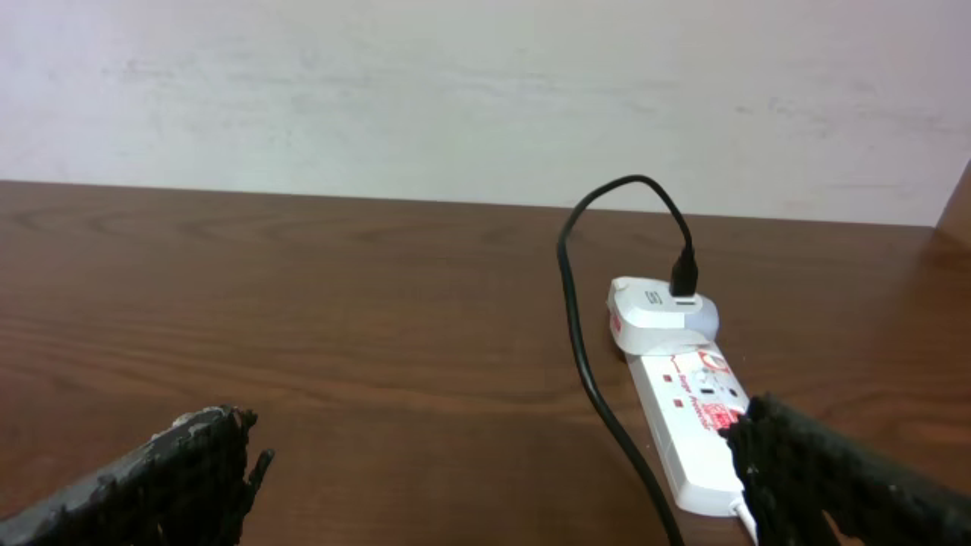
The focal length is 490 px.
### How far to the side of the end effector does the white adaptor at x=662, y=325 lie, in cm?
12.1 cm right

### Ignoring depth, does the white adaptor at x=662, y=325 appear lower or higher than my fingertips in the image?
higher

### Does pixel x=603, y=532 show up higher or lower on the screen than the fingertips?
lower

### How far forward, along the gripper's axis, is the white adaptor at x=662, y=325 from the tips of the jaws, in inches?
8.5 in

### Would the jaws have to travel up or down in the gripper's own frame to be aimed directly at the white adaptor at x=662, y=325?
down

